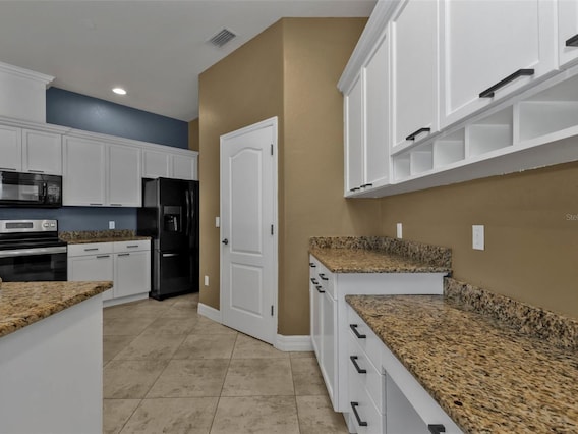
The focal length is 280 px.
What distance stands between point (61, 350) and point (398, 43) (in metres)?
2.01

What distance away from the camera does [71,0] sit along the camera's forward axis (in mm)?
2340

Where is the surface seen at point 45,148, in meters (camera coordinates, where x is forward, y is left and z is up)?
(3.31, 3.04, 0.86)

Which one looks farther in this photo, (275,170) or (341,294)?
(275,170)

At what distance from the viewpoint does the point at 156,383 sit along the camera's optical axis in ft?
6.56

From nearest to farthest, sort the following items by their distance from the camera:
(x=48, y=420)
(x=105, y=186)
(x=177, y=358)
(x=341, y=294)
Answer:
1. (x=48, y=420)
2. (x=341, y=294)
3. (x=177, y=358)
4. (x=105, y=186)

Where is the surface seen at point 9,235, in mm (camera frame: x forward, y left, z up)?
(3135, 3318, -223)

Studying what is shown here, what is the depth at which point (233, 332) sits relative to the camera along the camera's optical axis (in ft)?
9.60

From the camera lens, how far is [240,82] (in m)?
3.03

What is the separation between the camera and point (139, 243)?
13.1 ft

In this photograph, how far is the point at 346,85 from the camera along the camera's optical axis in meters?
2.40

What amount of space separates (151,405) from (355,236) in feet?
6.62

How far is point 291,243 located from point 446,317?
158cm

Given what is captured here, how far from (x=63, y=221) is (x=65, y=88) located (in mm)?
1890

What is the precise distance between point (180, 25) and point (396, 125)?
2.48 m

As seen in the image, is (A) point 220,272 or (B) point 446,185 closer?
(B) point 446,185

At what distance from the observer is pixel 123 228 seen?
4308mm

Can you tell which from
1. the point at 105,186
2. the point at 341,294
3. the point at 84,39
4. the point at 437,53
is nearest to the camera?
the point at 437,53

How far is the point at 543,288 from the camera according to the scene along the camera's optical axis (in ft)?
3.33

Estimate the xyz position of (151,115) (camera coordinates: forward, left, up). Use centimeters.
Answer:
(481, 246, 180)

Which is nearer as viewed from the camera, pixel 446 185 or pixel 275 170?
pixel 446 185

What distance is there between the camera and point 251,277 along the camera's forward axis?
9.34ft

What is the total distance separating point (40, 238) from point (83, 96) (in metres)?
2.18
